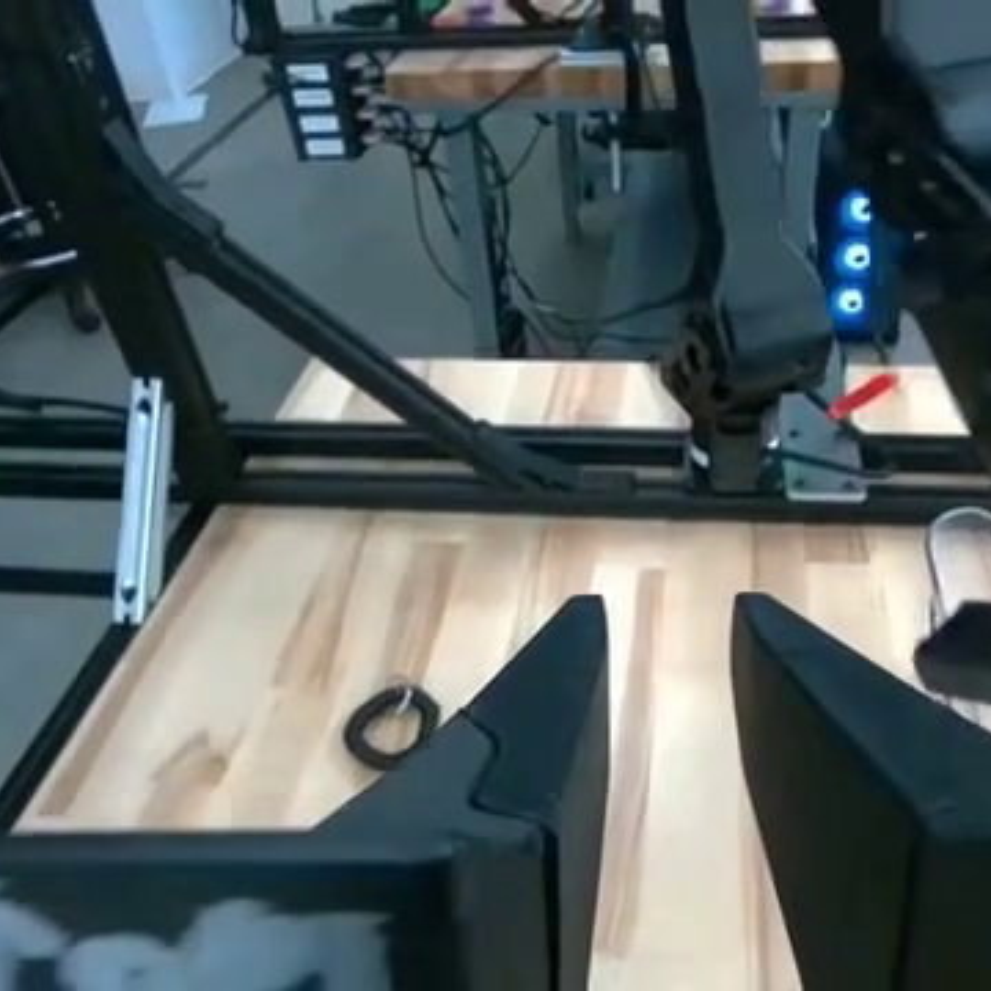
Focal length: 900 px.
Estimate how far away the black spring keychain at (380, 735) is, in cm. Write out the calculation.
Real size ≈ 4.9 cm
Endpoints: (357, 759), (425, 691)
Apparent size = √((425 - 357)² + (759 - 691)²) = 96 px
Distance from the camera = focal length · real size / apparent size = 900 · 4.9 / 96 = 45.9 cm
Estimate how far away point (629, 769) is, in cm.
45.8
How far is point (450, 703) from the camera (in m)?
0.495
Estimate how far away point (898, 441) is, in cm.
61.4
